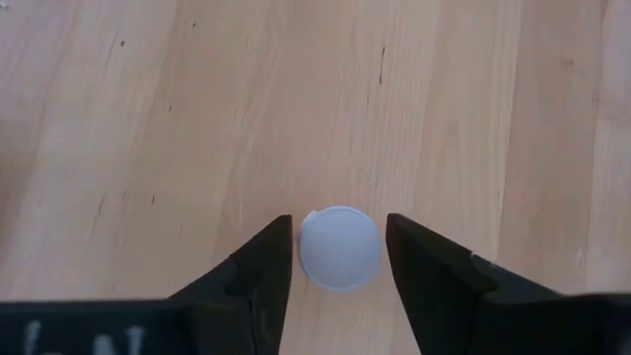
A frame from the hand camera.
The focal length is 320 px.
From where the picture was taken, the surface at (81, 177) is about 0.160 m away.
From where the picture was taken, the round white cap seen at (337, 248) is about 0.103 m away.
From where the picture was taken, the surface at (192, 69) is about 0.170 m away.
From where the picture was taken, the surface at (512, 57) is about 0.177 m away.
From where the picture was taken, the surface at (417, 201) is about 0.164 m away.
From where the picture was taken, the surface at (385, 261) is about 0.160 m away.
